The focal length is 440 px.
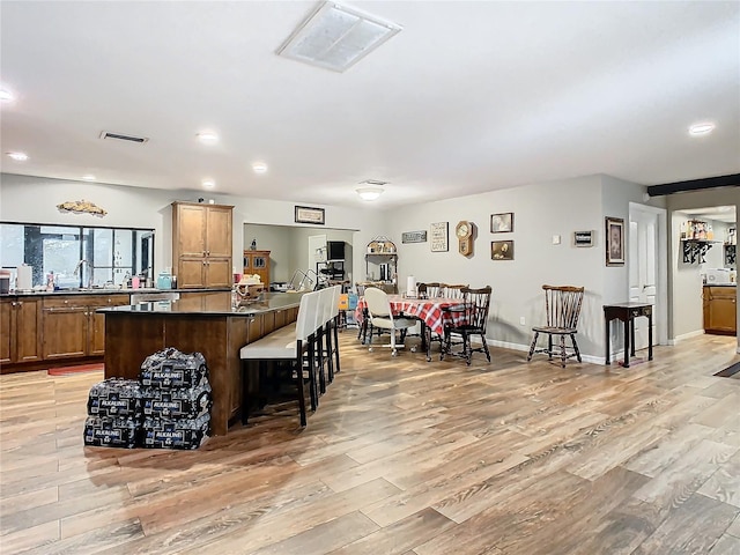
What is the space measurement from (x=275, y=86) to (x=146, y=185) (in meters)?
4.15

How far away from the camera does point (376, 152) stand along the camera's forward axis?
4.41m

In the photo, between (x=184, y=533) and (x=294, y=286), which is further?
(x=294, y=286)

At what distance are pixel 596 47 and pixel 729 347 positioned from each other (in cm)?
625

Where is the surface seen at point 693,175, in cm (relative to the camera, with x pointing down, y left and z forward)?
(-128, -404, 554)

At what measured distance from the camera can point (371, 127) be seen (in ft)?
12.0

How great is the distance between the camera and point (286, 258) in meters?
12.2

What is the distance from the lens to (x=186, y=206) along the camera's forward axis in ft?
20.4

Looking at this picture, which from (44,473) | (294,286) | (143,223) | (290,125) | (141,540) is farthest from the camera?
(294,286)

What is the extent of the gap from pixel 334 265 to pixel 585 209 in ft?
18.5

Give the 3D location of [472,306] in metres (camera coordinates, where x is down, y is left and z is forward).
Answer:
(0.38, -1.32, 5.72)

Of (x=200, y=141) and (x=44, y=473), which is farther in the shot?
(x=200, y=141)

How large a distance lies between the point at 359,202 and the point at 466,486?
19.8 ft

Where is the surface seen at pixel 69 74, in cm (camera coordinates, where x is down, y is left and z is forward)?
(-121, 180, 265)

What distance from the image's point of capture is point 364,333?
687cm

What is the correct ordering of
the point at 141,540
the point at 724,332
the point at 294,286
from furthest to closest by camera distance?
the point at 294,286, the point at 724,332, the point at 141,540

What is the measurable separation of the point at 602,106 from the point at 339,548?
10.7 feet

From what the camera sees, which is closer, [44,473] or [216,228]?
[44,473]

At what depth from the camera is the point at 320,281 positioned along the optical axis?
10.2 meters

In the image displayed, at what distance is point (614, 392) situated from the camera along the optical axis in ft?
13.6

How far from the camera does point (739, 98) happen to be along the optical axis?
3.06 meters

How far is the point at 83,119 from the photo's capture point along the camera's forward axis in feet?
11.3

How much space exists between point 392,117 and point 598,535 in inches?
114
